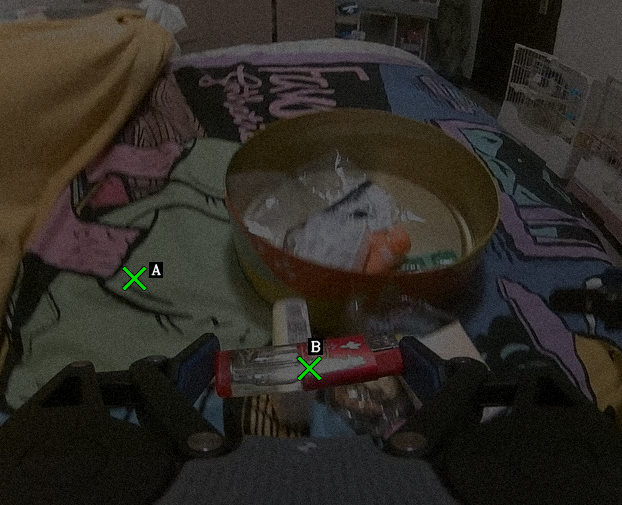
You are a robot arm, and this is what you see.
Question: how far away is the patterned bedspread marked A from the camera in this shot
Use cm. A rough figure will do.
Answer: 31 cm.

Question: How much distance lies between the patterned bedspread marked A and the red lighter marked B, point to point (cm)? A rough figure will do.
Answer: 26 cm.

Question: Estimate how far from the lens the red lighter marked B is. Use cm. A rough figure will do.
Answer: 12 cm.

